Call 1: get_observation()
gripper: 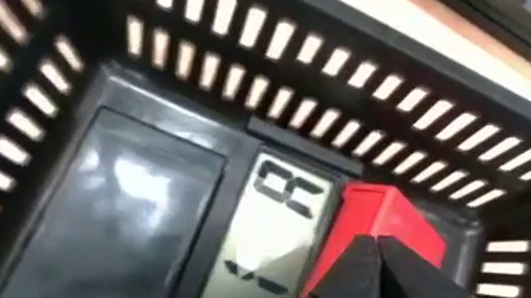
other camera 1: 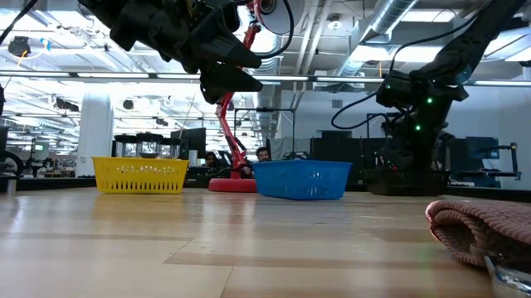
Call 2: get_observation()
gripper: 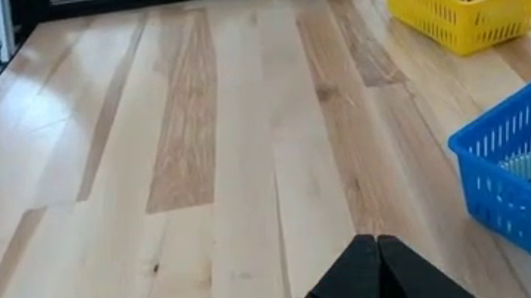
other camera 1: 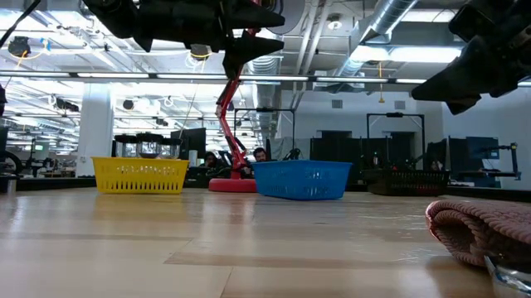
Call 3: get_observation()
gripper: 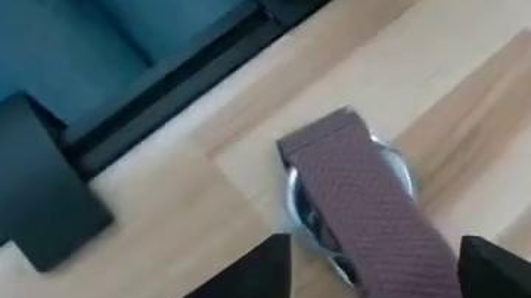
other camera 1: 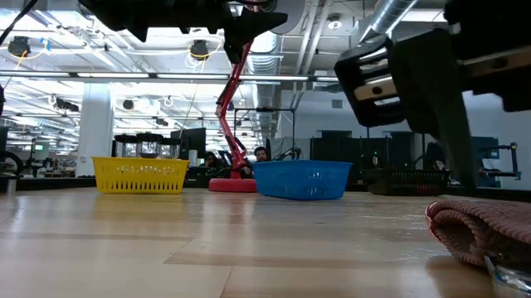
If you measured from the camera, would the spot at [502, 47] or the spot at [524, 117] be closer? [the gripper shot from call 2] the spot at [524, 117]
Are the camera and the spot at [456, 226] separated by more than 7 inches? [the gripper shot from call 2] yes
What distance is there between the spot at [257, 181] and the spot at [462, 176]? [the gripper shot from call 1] approx. 2.4 inches
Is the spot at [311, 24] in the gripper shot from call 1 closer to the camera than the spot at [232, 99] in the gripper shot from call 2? yes
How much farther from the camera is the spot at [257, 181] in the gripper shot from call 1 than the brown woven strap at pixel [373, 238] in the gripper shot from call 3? 1.0 inches
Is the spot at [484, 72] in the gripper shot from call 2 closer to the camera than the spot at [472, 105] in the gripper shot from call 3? no
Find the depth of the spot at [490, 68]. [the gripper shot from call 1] approx. 6.7 inches
